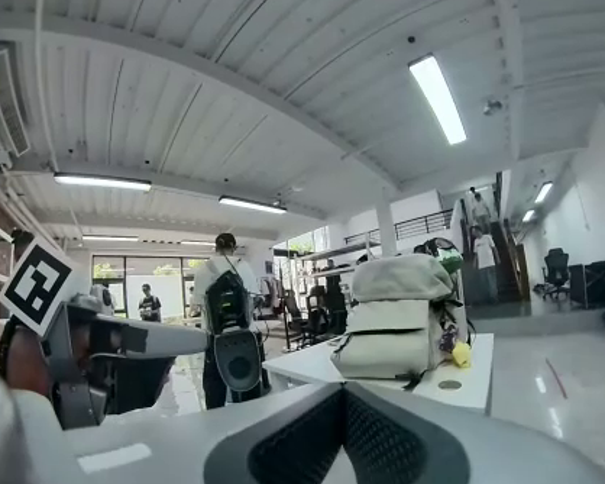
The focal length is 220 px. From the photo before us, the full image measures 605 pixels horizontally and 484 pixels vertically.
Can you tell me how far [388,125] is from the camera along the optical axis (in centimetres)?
233.4

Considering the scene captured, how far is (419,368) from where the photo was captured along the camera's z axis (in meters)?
0.41

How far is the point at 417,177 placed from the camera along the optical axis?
3453mm

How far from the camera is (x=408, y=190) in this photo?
11.655 feet

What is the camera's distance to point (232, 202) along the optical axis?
322.1cm

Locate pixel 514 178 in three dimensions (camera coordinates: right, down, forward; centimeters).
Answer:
(353.4, -126.1, 263.7)

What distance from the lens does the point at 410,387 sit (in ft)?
1.32

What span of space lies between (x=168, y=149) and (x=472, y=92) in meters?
3.41

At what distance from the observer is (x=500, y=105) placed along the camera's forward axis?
1.32 m

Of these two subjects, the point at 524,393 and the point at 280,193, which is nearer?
the point at 524,393

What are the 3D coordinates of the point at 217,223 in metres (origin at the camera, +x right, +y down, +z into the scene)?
(-1.906, -0.428, 4.916)

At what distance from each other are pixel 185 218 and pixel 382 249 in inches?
155.12

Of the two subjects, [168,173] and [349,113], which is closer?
[349,113]

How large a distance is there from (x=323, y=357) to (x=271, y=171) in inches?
115.65

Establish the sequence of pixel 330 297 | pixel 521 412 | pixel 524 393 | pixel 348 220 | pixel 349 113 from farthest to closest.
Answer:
pixel 348 220 > pixel 330 297 > pixel 349 113 > pixel 524 393 > pixel 521 412

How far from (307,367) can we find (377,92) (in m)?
2.36

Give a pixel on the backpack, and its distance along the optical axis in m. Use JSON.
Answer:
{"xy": [392, 319], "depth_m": 0.519}

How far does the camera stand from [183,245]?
16.182 feet
